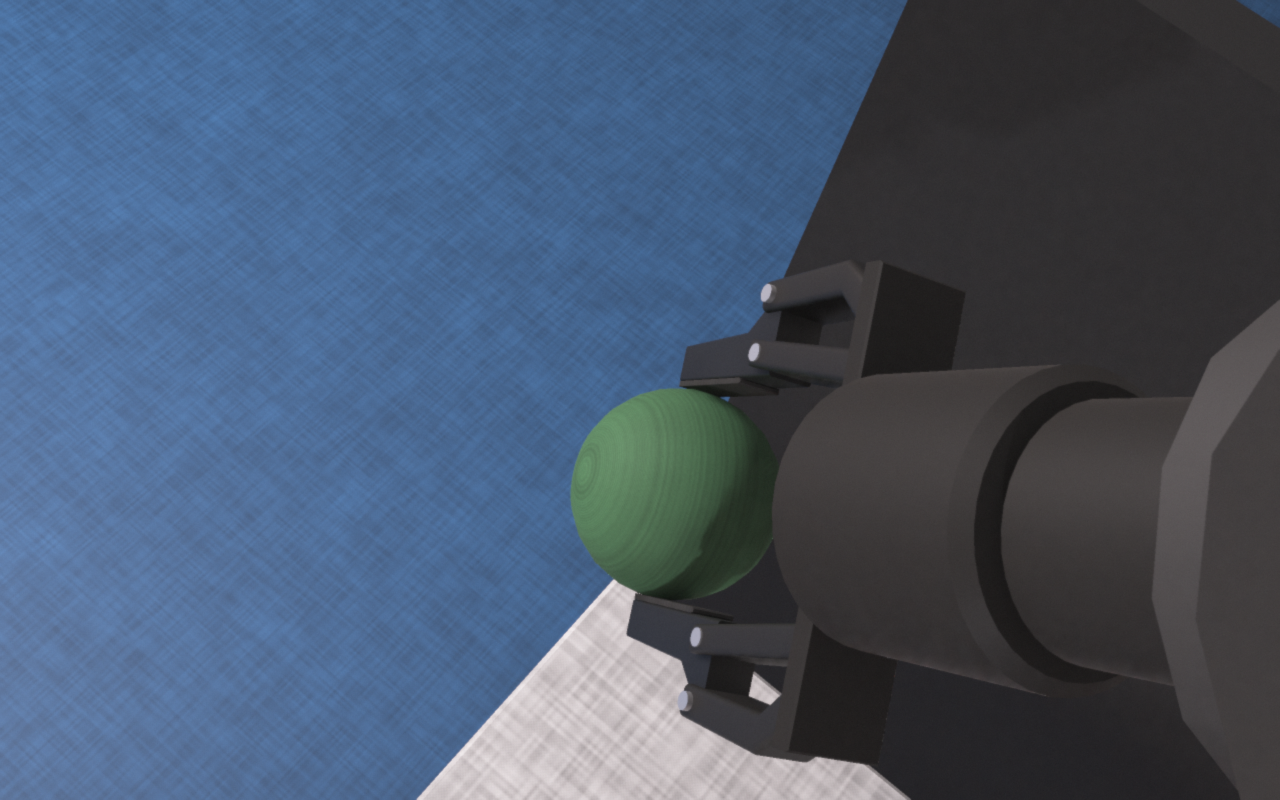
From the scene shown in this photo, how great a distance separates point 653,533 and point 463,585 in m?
0.93

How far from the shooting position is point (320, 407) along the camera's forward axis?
1305 mm

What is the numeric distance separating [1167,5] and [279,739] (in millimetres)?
1005

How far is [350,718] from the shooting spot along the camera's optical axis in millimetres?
1169

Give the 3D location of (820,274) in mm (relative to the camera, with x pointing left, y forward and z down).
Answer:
(-42, 316, -29)

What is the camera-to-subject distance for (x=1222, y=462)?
149 mm

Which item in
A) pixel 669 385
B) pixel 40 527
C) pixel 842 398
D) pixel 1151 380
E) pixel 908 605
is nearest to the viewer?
pixel 908 605

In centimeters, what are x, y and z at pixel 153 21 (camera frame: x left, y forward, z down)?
(53.3, 149.7, -41.4)

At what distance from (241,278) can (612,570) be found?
3.575ft

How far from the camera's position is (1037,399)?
0.23m

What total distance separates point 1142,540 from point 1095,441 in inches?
0.84

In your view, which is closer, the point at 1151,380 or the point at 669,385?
the point at 1151,380

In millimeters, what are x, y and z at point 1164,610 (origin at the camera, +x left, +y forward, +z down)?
(-67, 174, 27)

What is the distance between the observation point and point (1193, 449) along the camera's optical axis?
174 mm

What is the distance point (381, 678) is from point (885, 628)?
998mm

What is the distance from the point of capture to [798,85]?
1602 mm

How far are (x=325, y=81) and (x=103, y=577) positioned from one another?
59.9cm

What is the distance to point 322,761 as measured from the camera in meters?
1.15

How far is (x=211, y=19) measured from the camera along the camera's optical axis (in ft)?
4.96

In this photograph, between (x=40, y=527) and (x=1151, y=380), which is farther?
(x=40, y=527)

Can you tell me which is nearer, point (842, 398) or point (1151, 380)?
point (842, 398)

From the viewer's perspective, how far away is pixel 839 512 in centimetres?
25.2

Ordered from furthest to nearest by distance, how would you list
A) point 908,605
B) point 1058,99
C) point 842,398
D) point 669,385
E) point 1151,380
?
point 669,385, point 1151,380, point 1058,99, point 842,398, point 908,605
